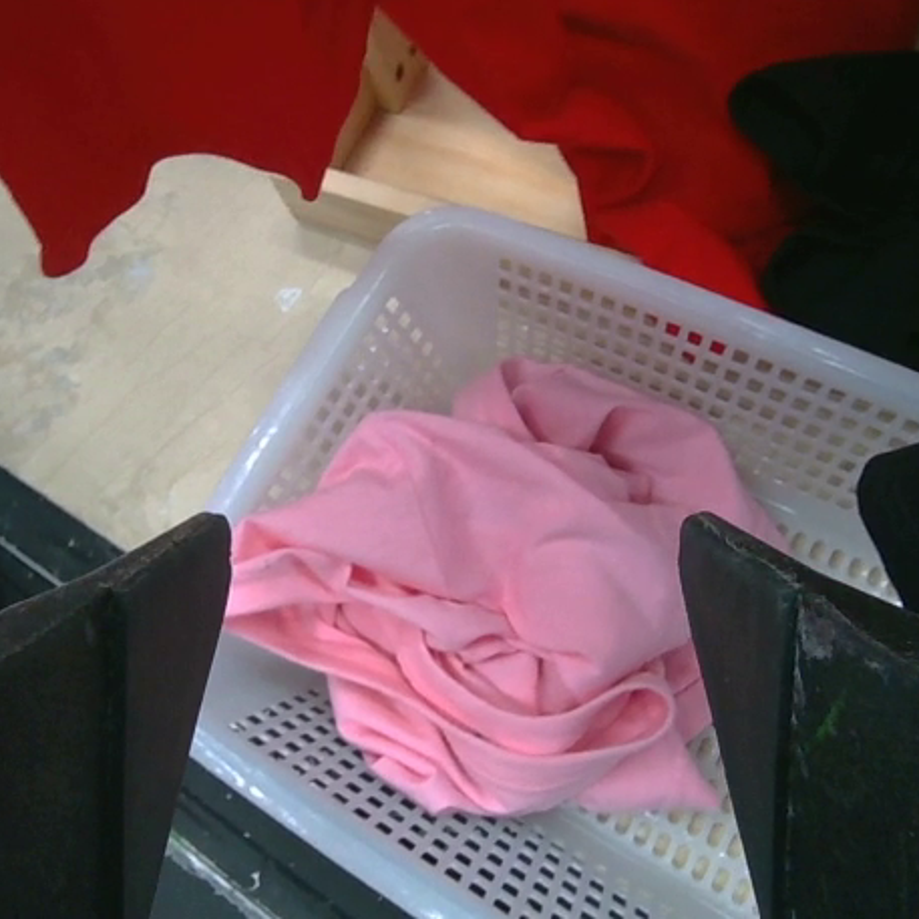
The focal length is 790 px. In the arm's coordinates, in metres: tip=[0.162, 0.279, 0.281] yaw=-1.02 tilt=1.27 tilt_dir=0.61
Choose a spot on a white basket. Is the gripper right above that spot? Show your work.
White basket: at (407, 296)
Going straight down, the gripper lands at: (537, 652)
Error right in the image: about -0.054 m
Error up in the image: about 0.164 m
Image right, in the arm's axes = (cos(yaw), sin(yaw)) = (cos(-1.02), sin(-1.02)) = (0.523, -0.852)
Image up, in the arm's axes = (-sin(yaw), cos(yaw)) = (0.852, 0.523)
Move = error right * image right + error up * image up = -0.054 * (0.523, -0.852) + 0.164 * (0.852, 0.523) = (0.111, 0.132) m
Goal = tip + move = (0.162, 0.279) + (0.111, 0.132) = (0.273, 0.411) m
Distance to move = sqrt(0.111^2 + 0.132^2) = 0.172 m
Lined up (within 0.02 m)? 0.172 >= 0.02, so no
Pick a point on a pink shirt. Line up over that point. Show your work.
Pink shirt: at (527, 537)
Going straight down, the gripper lands at: (537, 652)
Error right in the image: about -0.002 m
Error up in the image: about 0.048 m
Image right, in the arm's axes = (cos(yaw), sin(yaw)) = (cos(-1.02), sin(-1.02)) = (0.523, -0.852)
Image up, in the arm's axes = (-sin(yaw), cos(yaw)) = (0.852, 0.523)
Move = error right * image right + error up * image up = -0.002 * (0.523, -0.852) + 0.048 * (0.852, 0.523) = (0.040, 0.027) m
Goal = tip + move = (0.162, 0.279) + (0.040, 0.027) = (0.202, 0.306) m
Distance to move = sqrt(0.040^2 + 0.027^2) = 0.048 m
Lined up to begin with (within 0.02 m)? 0.048 >= 0.02, so no
